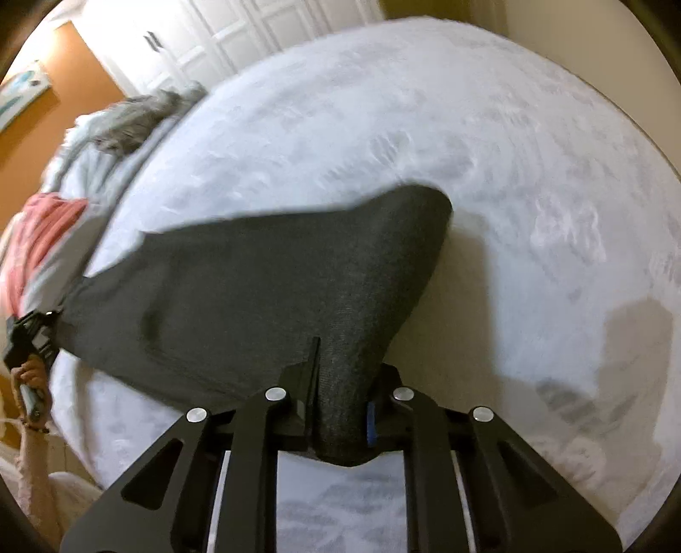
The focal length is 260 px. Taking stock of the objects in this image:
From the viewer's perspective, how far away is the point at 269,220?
8.49 inches

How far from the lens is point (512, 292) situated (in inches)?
5.02

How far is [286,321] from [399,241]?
84mm

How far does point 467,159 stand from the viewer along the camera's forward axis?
0.19 metres

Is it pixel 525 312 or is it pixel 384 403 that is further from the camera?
pixel 525 312

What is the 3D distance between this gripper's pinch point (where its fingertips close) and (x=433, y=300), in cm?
6.0

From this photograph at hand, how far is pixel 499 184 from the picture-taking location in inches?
6.55

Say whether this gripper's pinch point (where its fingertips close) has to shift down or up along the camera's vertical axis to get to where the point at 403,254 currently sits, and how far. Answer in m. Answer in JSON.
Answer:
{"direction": "up", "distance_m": 0.046}

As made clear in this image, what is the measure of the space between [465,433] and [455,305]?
0.09 metres

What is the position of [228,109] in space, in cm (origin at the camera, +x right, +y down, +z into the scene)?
(-31.5, -47.9, 59.2)

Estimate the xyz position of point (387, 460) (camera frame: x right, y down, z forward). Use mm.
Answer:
(26, 97, 110)

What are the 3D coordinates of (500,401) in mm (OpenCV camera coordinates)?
(83, 64, 103)

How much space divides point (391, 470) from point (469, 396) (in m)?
0.06

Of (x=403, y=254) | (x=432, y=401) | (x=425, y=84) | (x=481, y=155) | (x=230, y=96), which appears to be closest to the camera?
(x=432, y=401)

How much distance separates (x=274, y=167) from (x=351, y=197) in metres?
0.13

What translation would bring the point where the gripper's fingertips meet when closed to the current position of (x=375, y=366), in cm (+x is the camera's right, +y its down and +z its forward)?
(1.2, -0.3, -3.8)

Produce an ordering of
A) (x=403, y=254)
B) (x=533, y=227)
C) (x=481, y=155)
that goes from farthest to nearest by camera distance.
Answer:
(x=481, y=155)
(x=533, y=227)
(x=403, y=254)

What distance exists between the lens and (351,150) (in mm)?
248

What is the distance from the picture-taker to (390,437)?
0.06 metres

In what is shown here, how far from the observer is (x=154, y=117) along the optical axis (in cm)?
87.3

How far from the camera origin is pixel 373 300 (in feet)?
0.35

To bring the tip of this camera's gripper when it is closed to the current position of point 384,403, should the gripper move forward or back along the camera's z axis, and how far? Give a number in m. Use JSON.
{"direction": "back", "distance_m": 0.053}

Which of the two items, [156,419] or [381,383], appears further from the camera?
[156,419]

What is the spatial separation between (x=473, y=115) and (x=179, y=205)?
0.43 metres

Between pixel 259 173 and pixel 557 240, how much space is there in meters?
0.31

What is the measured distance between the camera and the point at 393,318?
105 mm

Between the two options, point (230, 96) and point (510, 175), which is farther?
point (230, 96)
